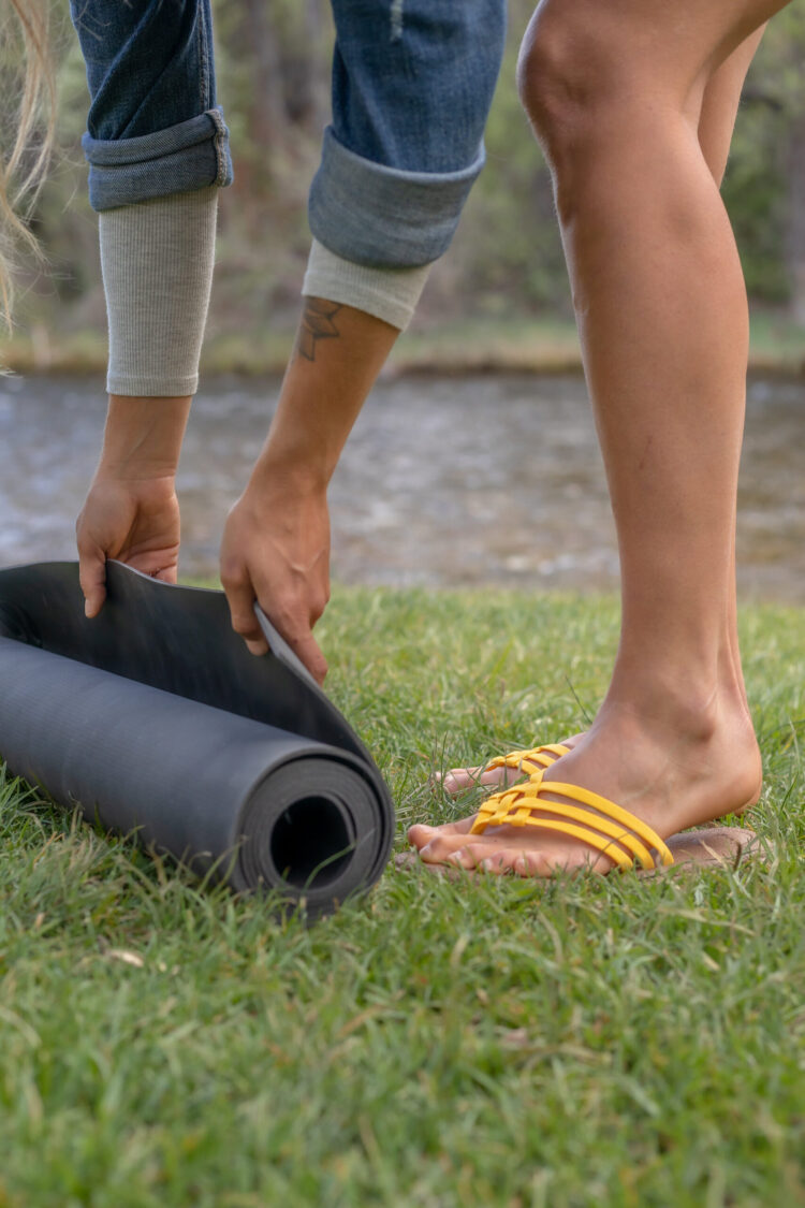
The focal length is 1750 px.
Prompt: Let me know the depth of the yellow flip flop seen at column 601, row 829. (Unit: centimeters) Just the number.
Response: 117.8

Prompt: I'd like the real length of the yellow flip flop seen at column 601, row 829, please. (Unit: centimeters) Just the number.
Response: 24.5

